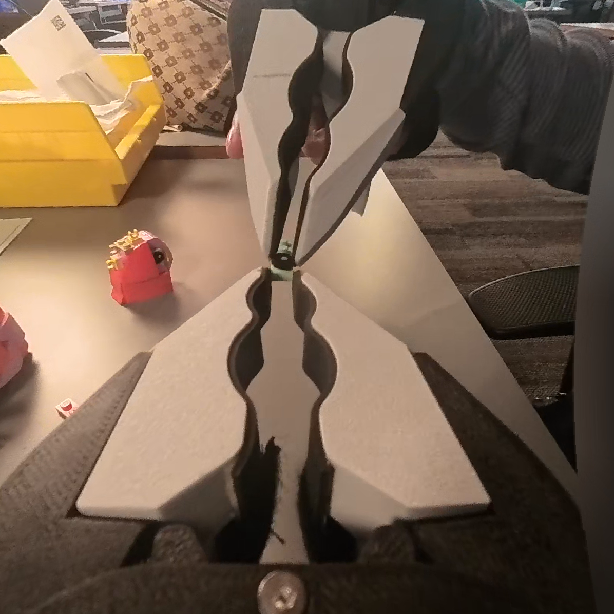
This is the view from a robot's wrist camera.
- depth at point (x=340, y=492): 7.0 cm
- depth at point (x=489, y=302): 42.6 cm
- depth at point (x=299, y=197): 45.4 cm
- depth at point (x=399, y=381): 8.8 cm
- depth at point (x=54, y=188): 39.8 cm
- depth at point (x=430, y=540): 6.1 cm
